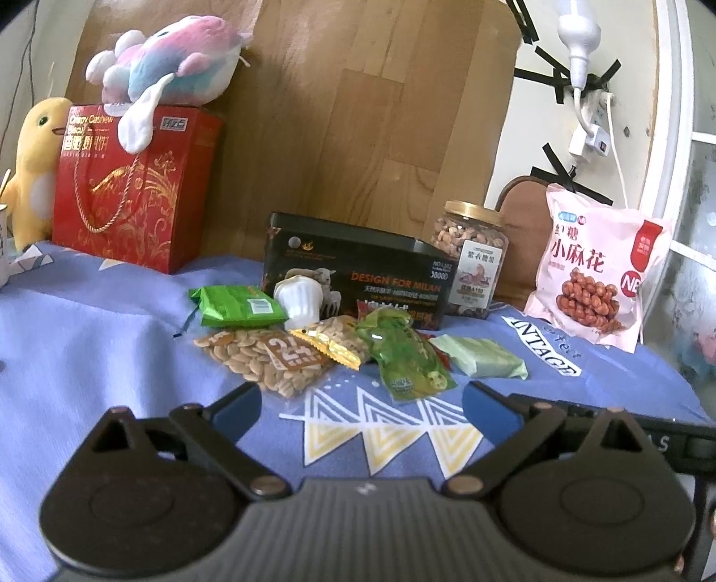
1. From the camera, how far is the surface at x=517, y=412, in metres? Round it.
0.10 metres
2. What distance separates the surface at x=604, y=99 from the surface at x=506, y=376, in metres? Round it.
0.52 metres
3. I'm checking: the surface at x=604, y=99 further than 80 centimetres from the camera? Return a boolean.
false
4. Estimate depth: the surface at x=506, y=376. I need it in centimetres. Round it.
29 centimetres
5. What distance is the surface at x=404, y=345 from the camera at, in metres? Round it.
0.27 metres
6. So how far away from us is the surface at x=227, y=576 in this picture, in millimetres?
33 millimetres
